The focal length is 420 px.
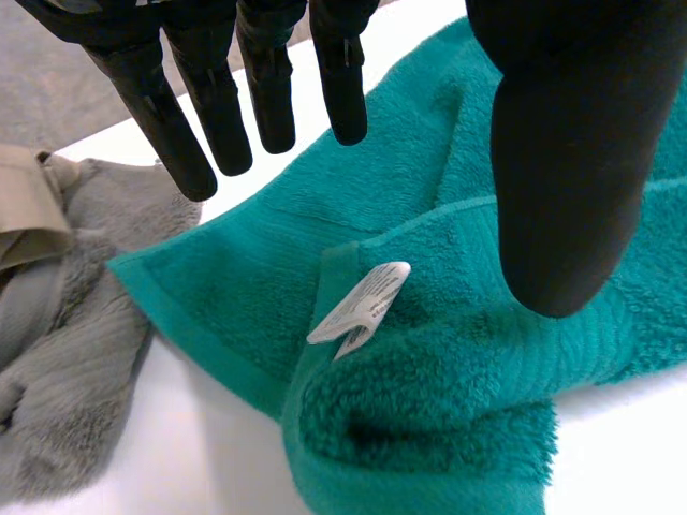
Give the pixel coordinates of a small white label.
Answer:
[360,307]

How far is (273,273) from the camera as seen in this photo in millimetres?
210

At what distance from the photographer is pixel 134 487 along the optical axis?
0.152m

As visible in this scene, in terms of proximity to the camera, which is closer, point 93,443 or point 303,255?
point 93,443

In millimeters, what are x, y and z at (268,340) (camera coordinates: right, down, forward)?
(-33, 34, 181)

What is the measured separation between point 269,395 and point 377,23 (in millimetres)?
541

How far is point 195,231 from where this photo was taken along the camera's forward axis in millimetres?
223

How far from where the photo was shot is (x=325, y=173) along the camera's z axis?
0.256m

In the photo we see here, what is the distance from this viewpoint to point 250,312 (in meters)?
0.194

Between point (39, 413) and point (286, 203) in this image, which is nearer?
point (39, 413)

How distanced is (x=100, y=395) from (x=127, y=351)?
23 mm

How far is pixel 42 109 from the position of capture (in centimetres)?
47.9

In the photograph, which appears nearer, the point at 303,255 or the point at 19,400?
the point at 19,400

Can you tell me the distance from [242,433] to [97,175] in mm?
275

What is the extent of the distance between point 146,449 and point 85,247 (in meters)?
0.101

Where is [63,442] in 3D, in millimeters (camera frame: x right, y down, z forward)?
(-102, 66, 151)

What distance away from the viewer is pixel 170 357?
191mm

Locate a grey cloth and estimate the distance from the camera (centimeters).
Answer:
[66, 354], 16.3 centimeters

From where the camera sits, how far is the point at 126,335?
183mm
